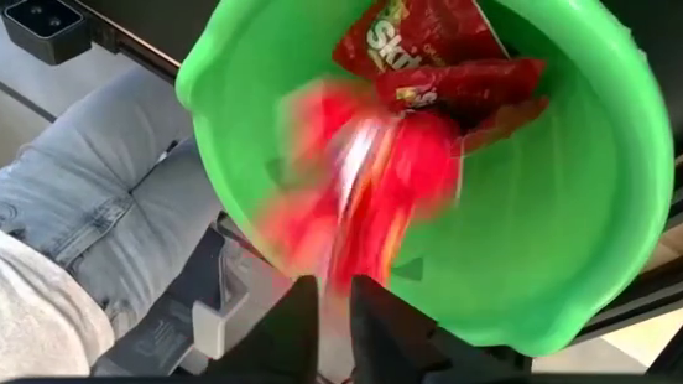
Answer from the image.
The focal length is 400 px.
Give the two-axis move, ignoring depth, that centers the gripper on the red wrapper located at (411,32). right: 4.2 cm, then up: 7.4 cm
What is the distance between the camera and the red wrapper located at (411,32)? about 18.9 cm
